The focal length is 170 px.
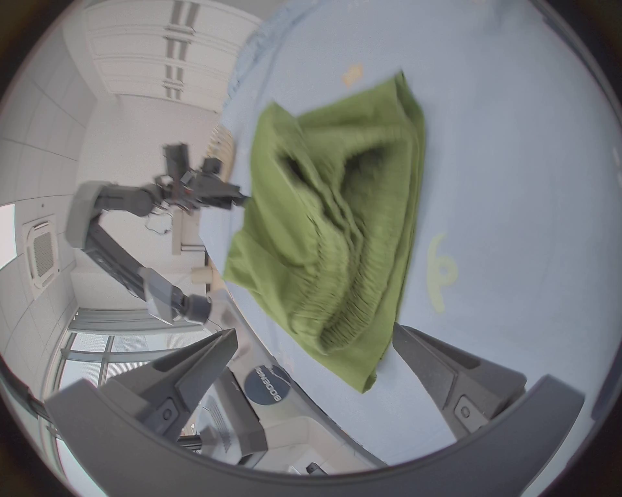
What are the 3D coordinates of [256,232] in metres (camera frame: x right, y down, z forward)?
(-0.067, -0.020, 0.202)

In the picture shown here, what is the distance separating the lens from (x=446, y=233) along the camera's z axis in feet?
0.309

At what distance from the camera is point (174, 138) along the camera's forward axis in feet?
5.819

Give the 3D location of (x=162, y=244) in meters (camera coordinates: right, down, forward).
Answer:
(-2.819, -0.088, 2.565)

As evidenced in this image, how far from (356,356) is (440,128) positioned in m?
0.194

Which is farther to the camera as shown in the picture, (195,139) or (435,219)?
(195,139)

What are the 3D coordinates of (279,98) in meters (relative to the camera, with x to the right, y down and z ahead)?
(-0.064, -0.309, 0.269)

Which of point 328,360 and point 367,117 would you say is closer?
point 367,117

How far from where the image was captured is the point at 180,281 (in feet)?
9.626

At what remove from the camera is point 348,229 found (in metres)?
0.123

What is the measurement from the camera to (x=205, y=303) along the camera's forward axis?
0.432 metres

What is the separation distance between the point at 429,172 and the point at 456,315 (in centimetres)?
10.3

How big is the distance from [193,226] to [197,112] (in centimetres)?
202.6

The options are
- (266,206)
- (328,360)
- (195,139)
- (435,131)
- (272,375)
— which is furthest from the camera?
(195,139)

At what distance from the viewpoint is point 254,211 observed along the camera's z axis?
0.215 metres

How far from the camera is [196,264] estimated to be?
3.098 m

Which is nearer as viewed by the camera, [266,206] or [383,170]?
[383,170]

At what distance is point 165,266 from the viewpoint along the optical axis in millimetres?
2673

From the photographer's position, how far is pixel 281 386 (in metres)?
0.223

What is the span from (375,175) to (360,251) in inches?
2.39

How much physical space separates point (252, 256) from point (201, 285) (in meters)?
3.942

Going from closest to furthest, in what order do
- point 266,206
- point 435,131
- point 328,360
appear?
point 435,131
point 328,360
point 266,206
